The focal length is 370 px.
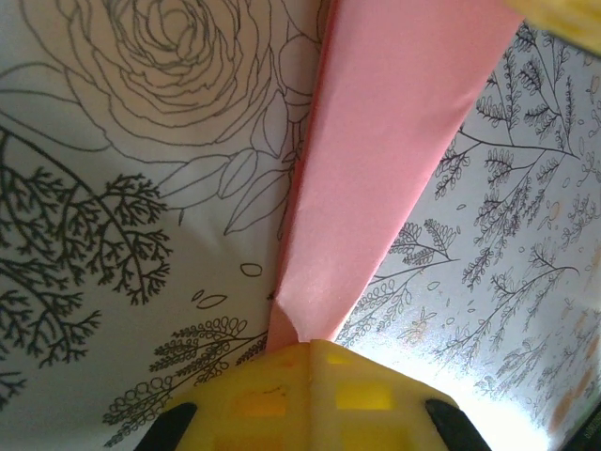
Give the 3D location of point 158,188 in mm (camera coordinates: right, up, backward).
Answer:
(-25, 6, -62)

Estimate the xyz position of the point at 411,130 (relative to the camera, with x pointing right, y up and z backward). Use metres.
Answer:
(0.027, 0.024, -0.092)

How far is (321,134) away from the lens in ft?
0.254

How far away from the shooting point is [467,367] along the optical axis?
0.157 meters

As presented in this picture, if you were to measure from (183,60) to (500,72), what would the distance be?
0.097 m

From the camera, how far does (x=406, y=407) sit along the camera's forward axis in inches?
2.41

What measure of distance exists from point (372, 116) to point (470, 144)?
4.5 cm

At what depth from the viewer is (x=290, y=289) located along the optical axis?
85 mm

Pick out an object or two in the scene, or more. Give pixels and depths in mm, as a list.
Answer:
- paper (376,169): 89 mm

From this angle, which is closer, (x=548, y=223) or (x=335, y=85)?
(x=335, y=85)

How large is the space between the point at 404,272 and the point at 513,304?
9.0 centimetres

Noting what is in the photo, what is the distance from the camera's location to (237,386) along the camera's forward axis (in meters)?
0.071

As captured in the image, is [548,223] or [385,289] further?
[548,223]

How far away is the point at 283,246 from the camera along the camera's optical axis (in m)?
0.081

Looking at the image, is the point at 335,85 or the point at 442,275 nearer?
the point at 335,85

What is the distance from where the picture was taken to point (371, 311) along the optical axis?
0.106 meters

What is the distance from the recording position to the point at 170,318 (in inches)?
2.76
